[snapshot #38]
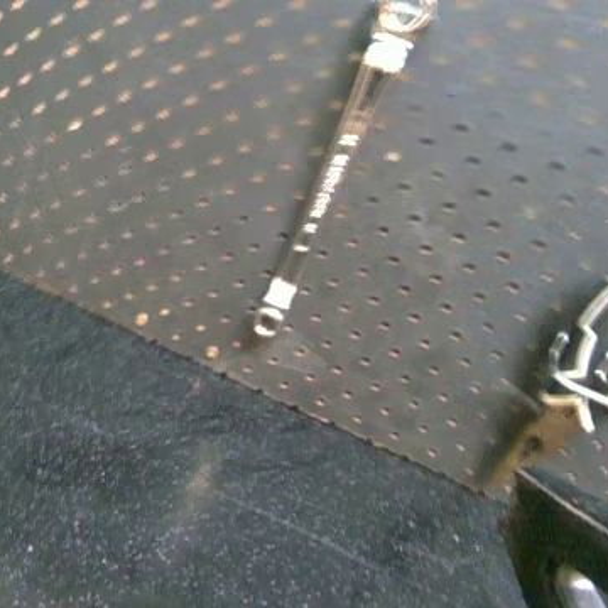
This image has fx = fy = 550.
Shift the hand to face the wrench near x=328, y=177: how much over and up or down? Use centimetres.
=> 4.0cm to the right, 0.1cm up
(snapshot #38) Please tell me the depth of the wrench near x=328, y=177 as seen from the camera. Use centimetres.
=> approx. 30.7cm
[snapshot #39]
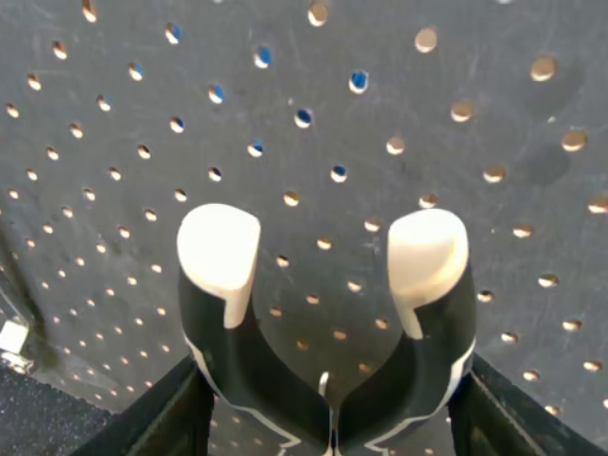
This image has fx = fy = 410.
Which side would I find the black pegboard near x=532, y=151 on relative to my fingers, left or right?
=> right
